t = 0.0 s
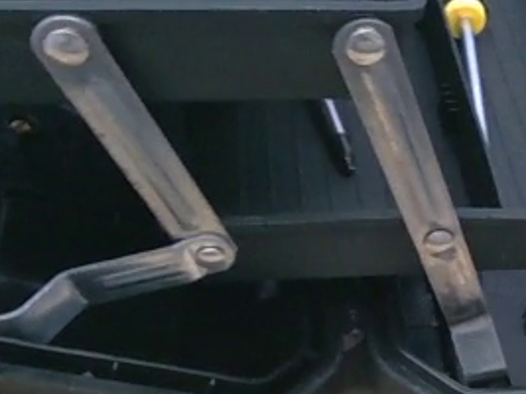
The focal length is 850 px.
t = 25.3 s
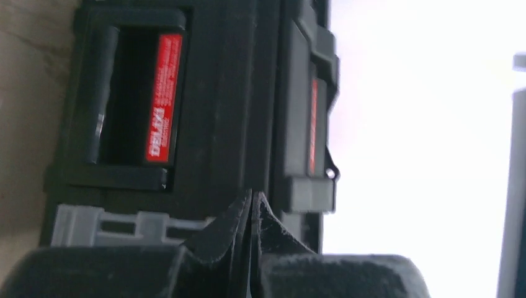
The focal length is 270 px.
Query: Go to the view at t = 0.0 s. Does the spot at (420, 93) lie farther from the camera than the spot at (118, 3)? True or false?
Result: true
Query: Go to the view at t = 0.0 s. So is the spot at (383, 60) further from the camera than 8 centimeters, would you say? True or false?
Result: true
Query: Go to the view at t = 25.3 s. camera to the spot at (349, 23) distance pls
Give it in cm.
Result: 63.6 centimeters, roughly.
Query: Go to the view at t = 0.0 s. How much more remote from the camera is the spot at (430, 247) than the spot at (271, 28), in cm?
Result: Roughly 4.4 centimeters farther from the camera.
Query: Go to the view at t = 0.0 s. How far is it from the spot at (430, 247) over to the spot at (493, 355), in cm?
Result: That's roughly 5.0 centimeters.
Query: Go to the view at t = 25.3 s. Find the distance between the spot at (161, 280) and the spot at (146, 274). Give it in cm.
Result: That's roughly 0.2 centimeters.
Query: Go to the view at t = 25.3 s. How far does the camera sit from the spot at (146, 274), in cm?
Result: The spot at (146, 274) sits about 3.1 centimeters away.
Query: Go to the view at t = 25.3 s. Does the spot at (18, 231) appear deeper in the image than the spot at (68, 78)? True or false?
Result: false
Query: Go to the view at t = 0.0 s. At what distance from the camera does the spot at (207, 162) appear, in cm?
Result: The spot at (207, 162) sits about 27.9 centimeters away.
